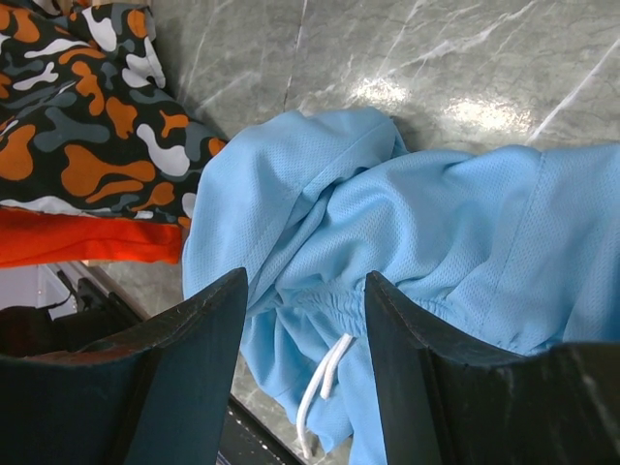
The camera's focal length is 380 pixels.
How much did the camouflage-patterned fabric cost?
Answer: The photo can't show what the camouflage-patterned fabric cost.
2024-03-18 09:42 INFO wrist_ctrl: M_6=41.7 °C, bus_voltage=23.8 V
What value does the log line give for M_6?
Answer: The log line gives M_6 as 41.7 °C.
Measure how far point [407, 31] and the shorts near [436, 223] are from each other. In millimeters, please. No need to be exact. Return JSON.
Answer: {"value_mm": 129}
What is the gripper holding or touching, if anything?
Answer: Possibly the light blue fabric
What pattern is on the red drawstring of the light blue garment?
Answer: The drawstring isn't red; it is white and looks plain.
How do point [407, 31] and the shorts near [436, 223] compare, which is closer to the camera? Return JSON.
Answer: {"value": "shorts near [436, 223]"}
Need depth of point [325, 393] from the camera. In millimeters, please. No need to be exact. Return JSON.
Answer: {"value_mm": 284}
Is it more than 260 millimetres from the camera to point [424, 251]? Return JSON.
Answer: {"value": false}
